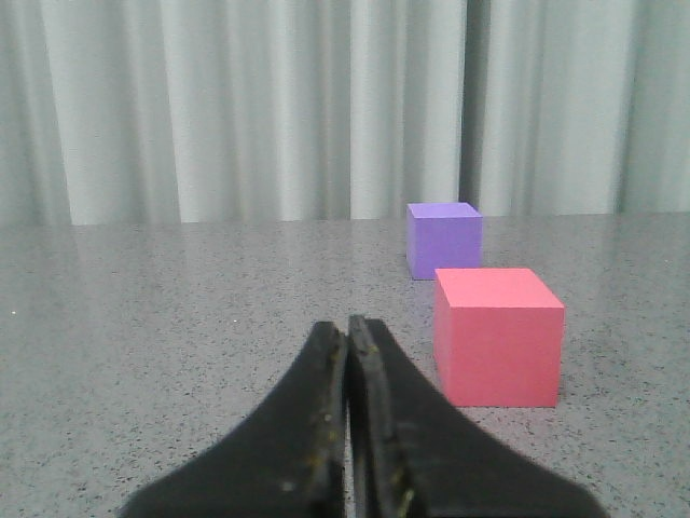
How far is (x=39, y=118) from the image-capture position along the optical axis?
0.704 m

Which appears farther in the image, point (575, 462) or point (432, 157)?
point (432, 157)

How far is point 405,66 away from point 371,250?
0.271m

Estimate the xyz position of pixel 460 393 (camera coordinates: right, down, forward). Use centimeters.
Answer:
(6.4, 8.8, 29.6)

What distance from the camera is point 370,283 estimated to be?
1.589 ft

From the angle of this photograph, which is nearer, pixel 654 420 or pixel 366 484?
pixel 366 484

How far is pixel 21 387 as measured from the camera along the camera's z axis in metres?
0.327

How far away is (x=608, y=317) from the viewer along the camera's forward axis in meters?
0.404

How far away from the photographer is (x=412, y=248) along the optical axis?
19.75 inches

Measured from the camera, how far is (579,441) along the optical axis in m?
0.267

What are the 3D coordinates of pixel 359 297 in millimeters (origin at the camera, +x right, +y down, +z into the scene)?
(12, 54, 454)

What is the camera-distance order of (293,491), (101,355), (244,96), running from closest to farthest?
(293,491) < (101,355) < (244,96)

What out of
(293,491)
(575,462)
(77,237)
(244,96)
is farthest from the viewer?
(244,96)

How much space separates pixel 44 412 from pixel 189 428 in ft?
0.292

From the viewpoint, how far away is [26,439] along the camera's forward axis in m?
0.278

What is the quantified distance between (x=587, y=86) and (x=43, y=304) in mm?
666

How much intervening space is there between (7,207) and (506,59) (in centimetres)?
68.7

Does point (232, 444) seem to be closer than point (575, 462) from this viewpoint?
Yes

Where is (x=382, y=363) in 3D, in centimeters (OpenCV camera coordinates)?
(0.7, 2.3, 9.5)

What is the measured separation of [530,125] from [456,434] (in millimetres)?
720

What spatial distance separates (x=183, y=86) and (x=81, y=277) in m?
0.280

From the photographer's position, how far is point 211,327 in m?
0.402

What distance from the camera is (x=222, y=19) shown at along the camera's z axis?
67.9 centimetres
